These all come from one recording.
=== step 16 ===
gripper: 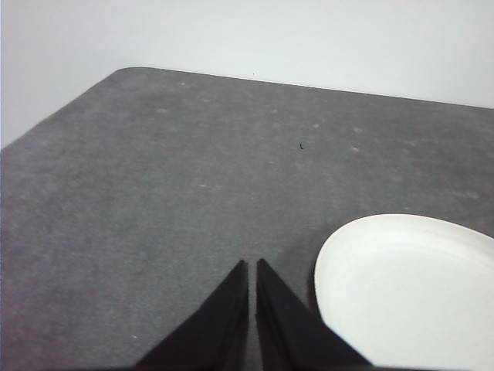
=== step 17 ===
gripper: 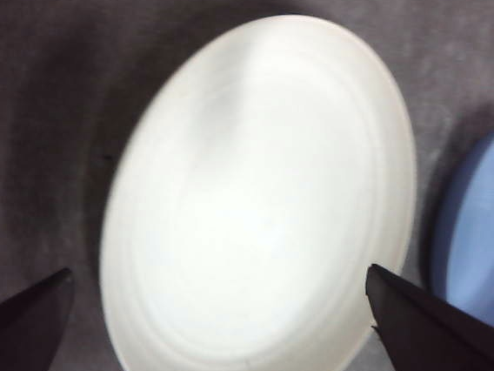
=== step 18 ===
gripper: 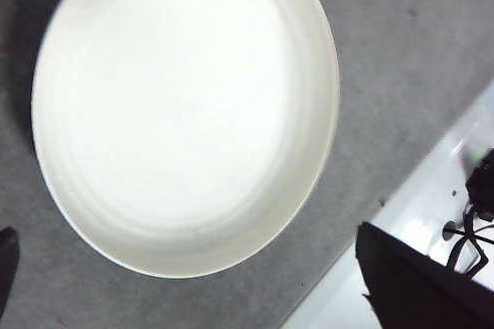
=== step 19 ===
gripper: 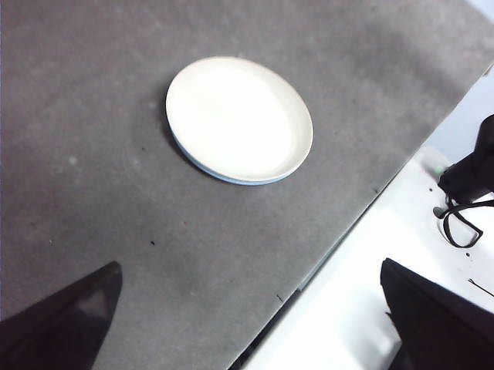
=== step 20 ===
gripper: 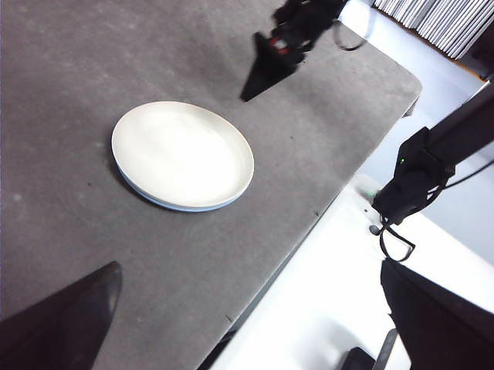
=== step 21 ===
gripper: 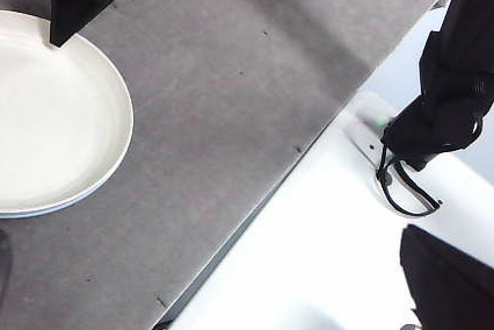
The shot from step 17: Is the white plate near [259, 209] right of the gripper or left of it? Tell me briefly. From what I can see, right.
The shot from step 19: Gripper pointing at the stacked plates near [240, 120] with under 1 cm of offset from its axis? No
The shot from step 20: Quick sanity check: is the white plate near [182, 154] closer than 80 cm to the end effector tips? Yes
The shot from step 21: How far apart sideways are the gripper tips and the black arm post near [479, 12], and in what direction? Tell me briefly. 24.2 cm to the right, roughly.
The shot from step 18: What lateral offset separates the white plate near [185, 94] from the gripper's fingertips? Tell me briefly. Best guess: 0.4 cm to the left.
